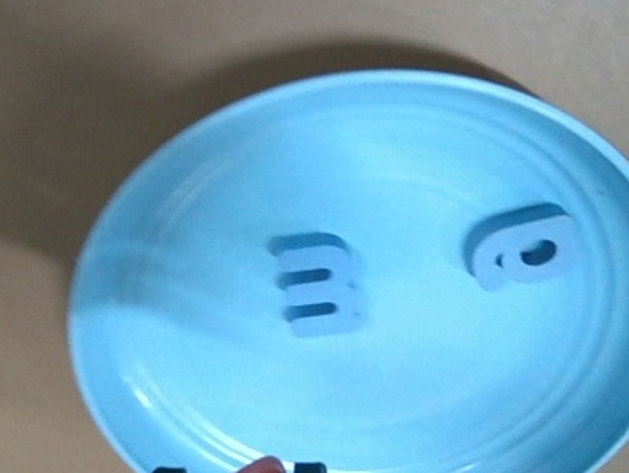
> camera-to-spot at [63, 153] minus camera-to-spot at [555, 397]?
-0.043 metres.
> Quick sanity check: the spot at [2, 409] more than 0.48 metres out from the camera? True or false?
False.
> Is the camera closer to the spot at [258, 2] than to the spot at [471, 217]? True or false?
True.
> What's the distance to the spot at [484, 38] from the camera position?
0.195 metres.
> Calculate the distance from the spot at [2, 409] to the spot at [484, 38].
0.222 metres.
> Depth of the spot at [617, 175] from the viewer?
0.197 metres.
